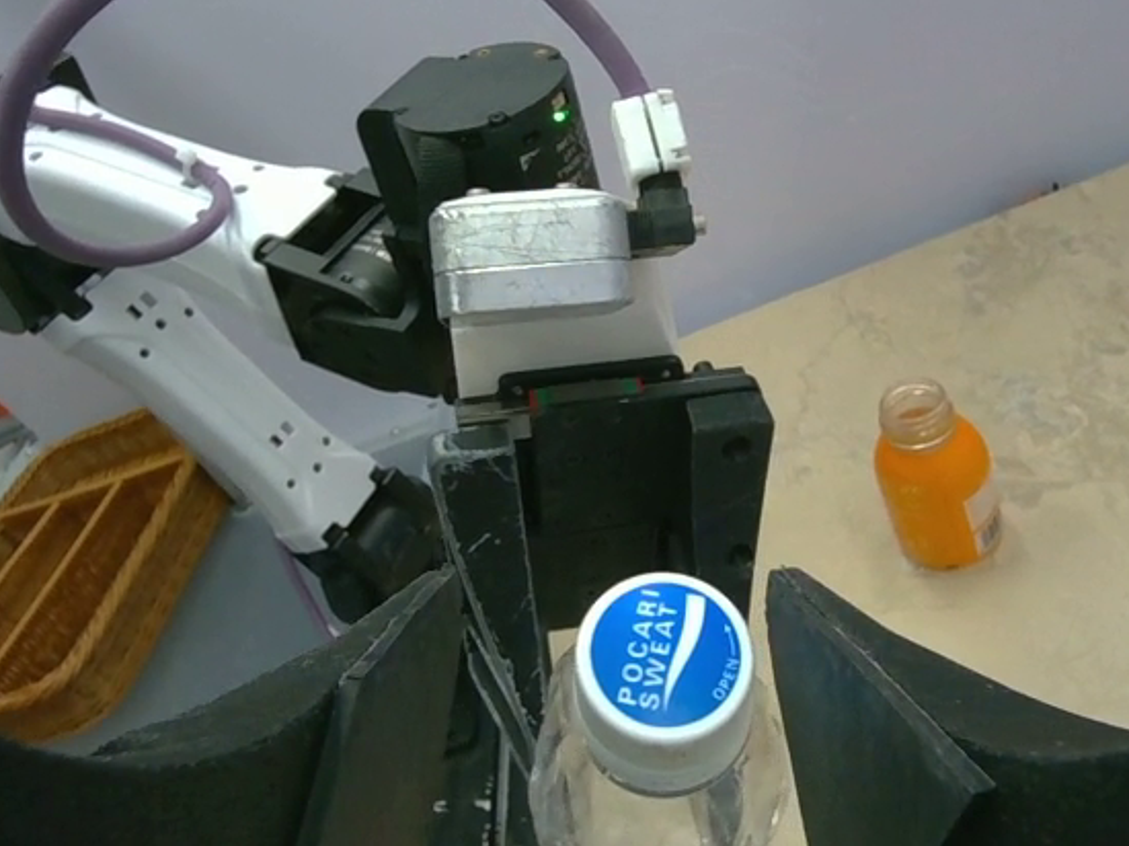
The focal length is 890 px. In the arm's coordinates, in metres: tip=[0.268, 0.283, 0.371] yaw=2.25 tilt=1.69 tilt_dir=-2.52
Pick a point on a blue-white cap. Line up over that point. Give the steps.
Blue-white cap: at (664, 639)
Where the gripper would land: (624, 606)
Gap right in the picture ≈ 0.006 m
Gap up in the picture ≈ -0.006 m
Picture right, in the arm's axes = (cos(yaw), sin(yaw)) = (cos(2.25), sin(2.25)) = (-0.628, 0.778)
Picture up, in the arm's axes = (-sin(yaw), cos(yaw)) = (-0.778, -0.628)
Move = gap right × picture right + gap up × picture up = 0.006 × (-0.628, 0.778) + (-0.006) × (-0.778, -0.628) = (0.001, 0.008) m
New position = tip + move = (0.268, 0.283) + (0.001, 0.008) = (0.269, 0.291) m
Distance to move = √(0.001² + 0.008²) = 0.008 m
Lined up before the move (within 0.02 m)? 0.008 < 0.02, so yes
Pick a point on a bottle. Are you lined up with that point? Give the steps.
Bottle: at (935, 460)
Where the gripper would land: (624, 606)
Gap right in the picture ≈ 0.085 m
Gap up in the picture ≈ 0.268 m
Picture right, in the arm's axes = (cos(yaw), sin(yaw)) = (cos(2.25), sin(2.25)) = (-0.628, 0.778)
Picture up, in the arm's axes = (-sin(yaw), cos(yaw)) = (-0.778, -0.628)
Move = gap right × picture right + gap up × picture up = 0.085 × (-0.628, 0.778) + 0.268 × (-0.778, -0.628) = (-0.262, -0.102) m
New position = tip + move = (0.268, 0.283) + (-0.262, -0.102) = (0.006, 0.181) m
Distance to move = √((-0.262)² + (-0.102)²) = 0.281 m
Lined up (within 0.02 m)? 0.281 ≥ 0.02, so no
